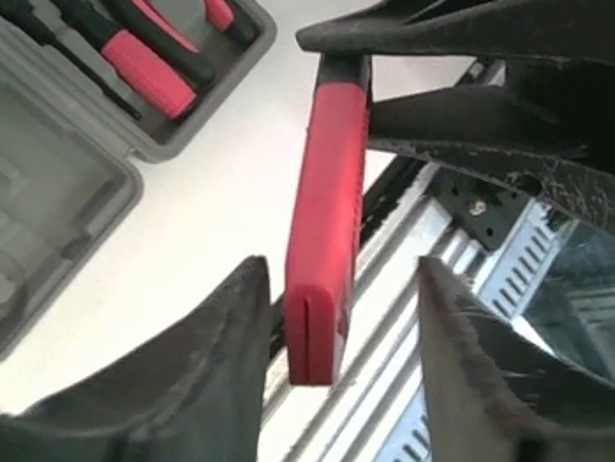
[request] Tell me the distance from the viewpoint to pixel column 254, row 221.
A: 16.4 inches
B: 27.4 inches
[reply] A
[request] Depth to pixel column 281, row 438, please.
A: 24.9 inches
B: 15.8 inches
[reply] B
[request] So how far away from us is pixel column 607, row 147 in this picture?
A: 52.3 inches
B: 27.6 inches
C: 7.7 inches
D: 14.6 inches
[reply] C
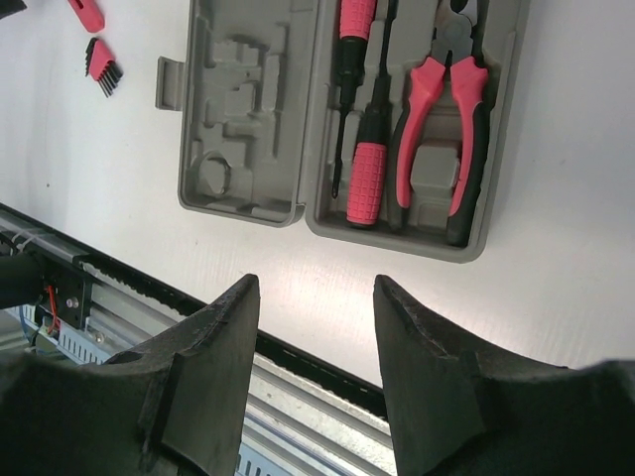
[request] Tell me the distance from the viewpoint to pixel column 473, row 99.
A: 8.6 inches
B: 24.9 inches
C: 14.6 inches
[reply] A
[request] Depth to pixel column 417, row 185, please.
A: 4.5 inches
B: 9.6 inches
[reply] B
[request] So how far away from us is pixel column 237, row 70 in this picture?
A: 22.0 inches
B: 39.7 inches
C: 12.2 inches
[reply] C
